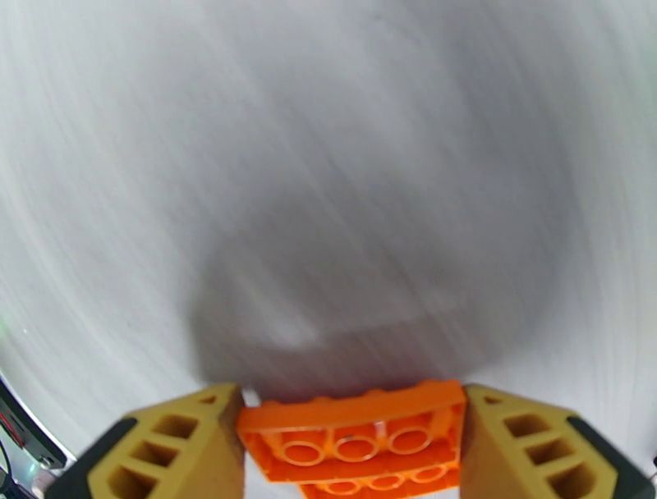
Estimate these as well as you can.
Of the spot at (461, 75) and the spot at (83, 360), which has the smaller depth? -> The spot at (461, 75).
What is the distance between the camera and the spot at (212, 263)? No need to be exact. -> 3 inches.
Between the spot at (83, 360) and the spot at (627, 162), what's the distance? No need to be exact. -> 8 inches.
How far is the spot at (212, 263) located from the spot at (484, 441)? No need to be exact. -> 3 inches.
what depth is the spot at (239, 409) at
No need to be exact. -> 3 inches.
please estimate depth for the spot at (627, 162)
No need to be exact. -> 3 inches.
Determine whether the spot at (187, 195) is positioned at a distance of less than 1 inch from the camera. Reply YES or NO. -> NO.
